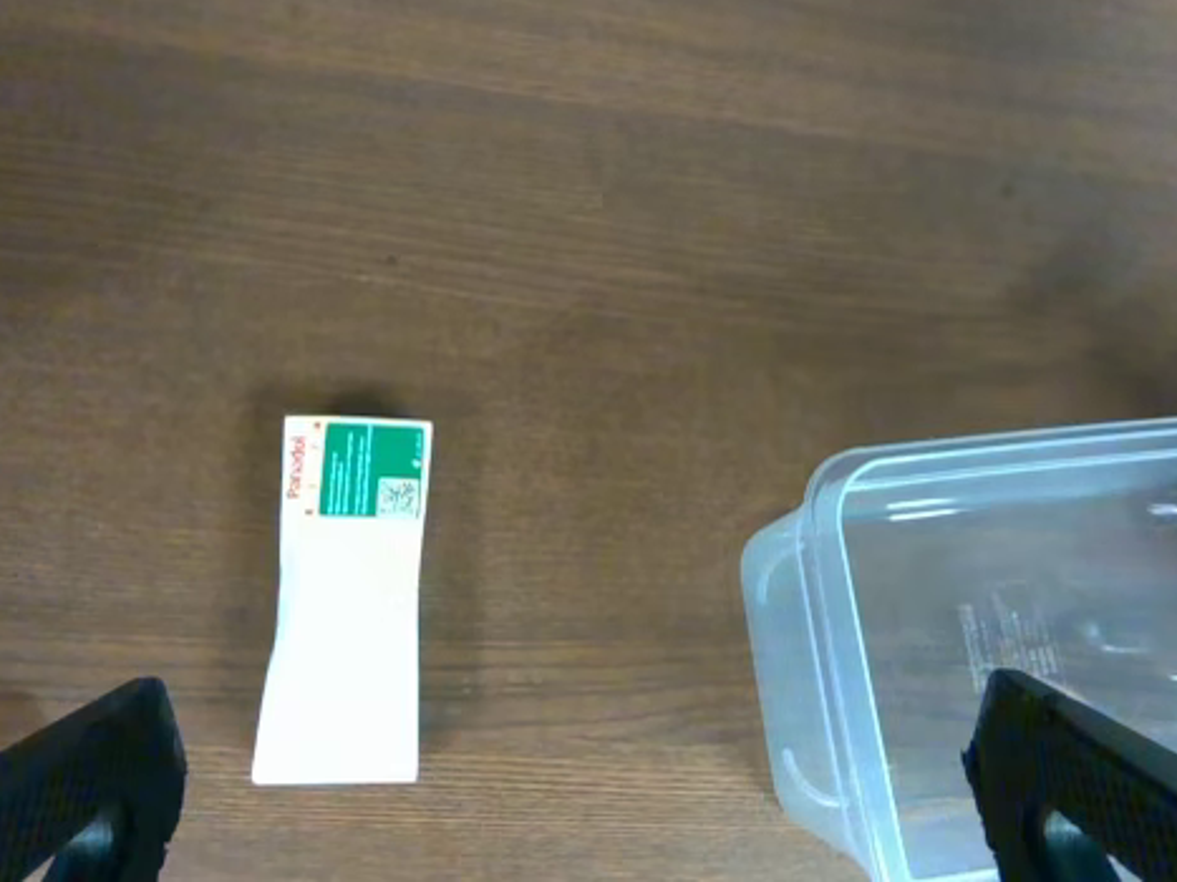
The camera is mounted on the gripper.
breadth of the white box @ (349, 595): 46 mm
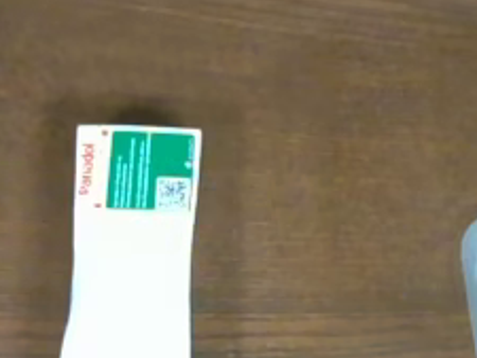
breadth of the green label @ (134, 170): 32 mm
